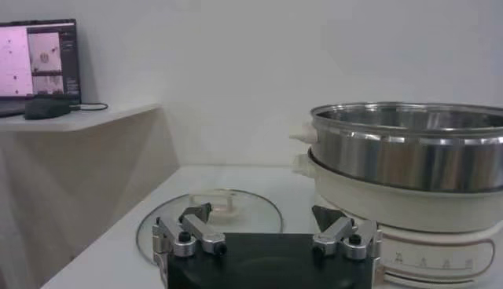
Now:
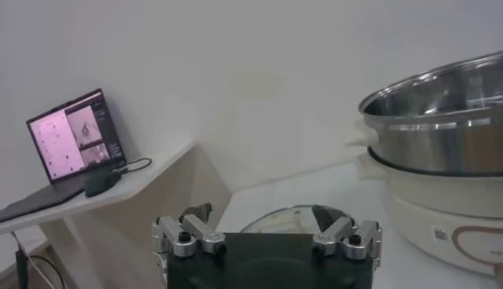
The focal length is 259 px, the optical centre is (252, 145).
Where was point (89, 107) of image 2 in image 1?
[56, 34]
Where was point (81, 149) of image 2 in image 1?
[34, 74]
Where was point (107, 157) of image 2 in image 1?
[61, 91]
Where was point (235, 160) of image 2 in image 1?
[192, 134]
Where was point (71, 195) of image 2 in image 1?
[7, 114]
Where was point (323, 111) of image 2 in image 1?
[287, 113]
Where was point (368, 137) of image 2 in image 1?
[308, 135]
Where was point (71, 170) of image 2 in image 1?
[16, 92]
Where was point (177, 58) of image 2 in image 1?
[165, 17]
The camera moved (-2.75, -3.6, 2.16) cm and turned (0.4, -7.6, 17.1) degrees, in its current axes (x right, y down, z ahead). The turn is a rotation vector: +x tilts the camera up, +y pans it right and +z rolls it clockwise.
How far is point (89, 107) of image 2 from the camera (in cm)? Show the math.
In image 1: (56, 34)
Lens distortion: small
With the camera's turn undone = (56, 34) rotated by (-0.4, 7.6, -17.1) degrees = (85, 98)
Disparity in y = 98 - 107 = -9 px, too small to triangulate
Depth ≈ 85.0 cm
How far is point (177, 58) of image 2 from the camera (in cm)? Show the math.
In image 1: (165, 17)
Lens distortion: small
With the camera's turn undone = (165, 17) rotated by (-0.4, 7.6, -17.1) degrees = (170, 49)
Disparity in y = 49 - 58 = -9 px, too small to triangulate
Depth ≈ 77.2 cm
